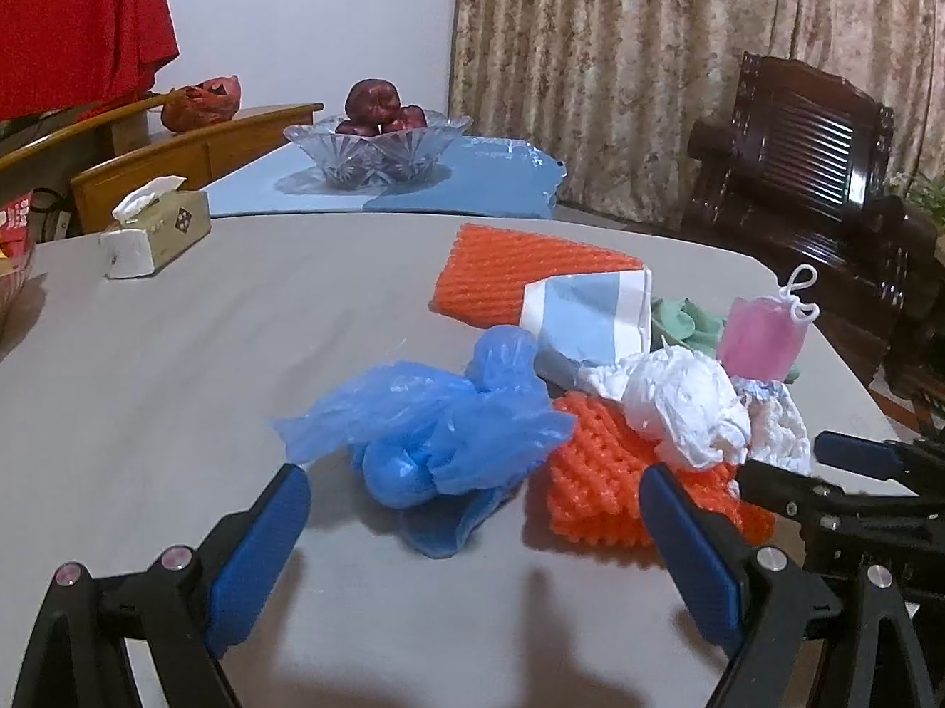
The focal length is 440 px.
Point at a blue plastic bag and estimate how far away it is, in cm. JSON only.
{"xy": [430, 437], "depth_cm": 15.2}
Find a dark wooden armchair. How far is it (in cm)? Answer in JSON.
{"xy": [790, 189], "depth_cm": 129.1}
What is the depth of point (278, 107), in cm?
116.3
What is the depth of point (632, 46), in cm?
159.4
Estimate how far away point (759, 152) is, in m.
1.322
